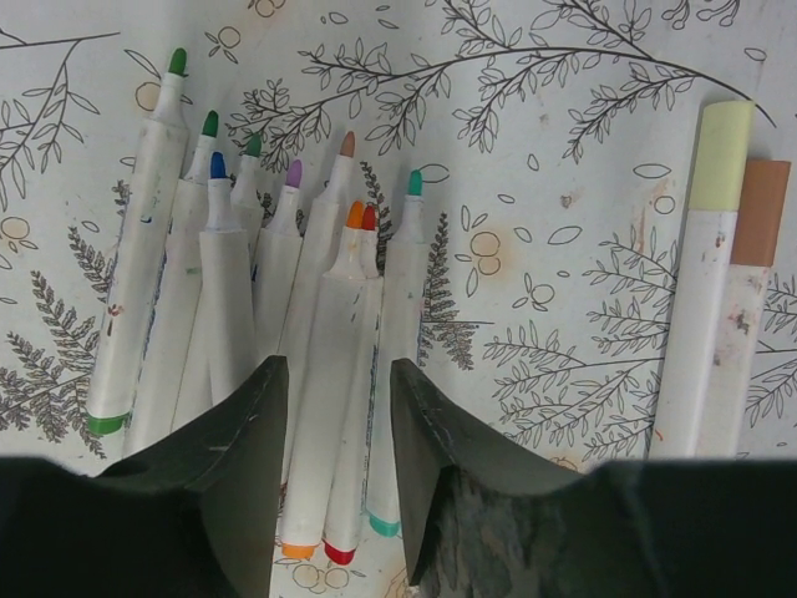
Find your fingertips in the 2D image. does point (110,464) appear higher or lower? lower
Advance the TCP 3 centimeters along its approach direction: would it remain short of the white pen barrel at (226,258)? no
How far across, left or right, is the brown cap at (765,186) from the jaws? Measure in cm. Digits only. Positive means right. 12.3
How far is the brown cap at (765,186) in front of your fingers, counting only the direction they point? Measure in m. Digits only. 0.043
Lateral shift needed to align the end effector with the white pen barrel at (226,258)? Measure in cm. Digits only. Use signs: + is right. -3.0
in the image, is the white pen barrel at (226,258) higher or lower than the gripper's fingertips higher
